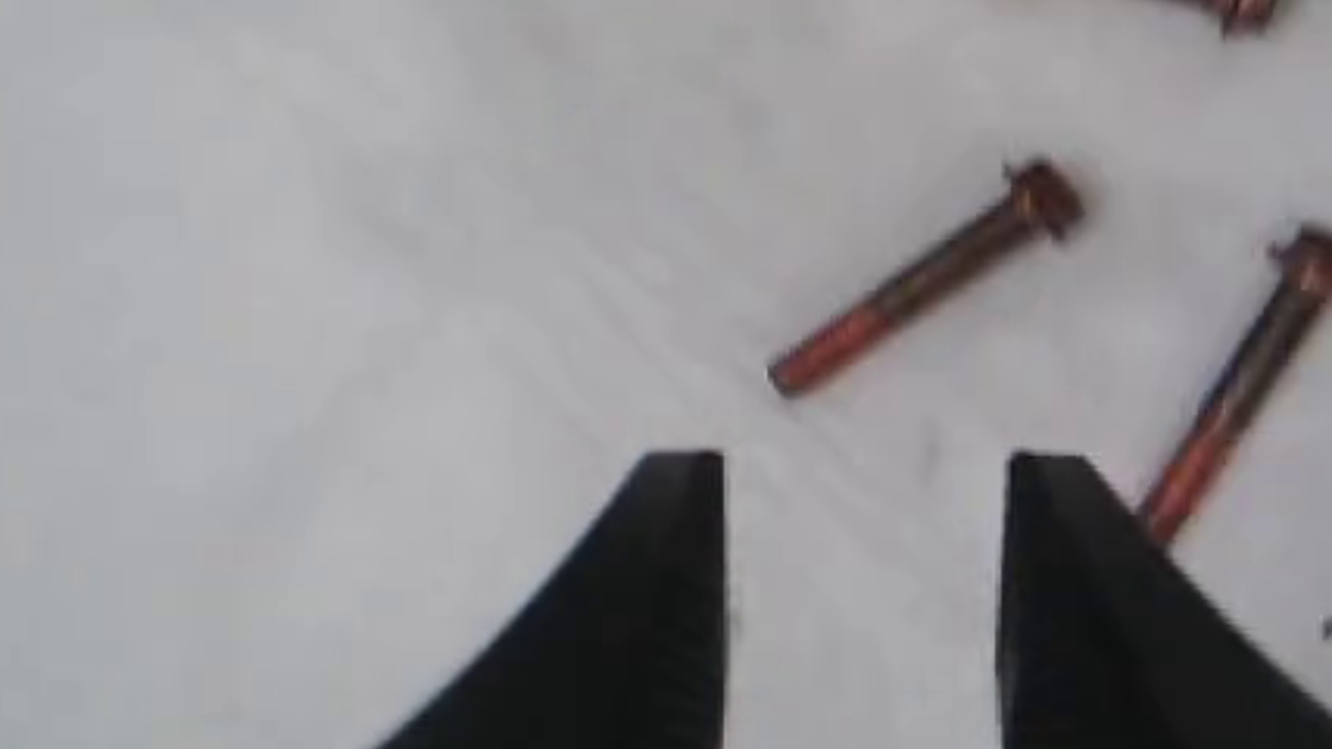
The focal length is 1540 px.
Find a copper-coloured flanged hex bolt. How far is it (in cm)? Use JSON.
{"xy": [1043, 207], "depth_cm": 32.2}
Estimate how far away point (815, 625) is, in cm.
31.7
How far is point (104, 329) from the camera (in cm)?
35.4
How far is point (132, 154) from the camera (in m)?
0.367
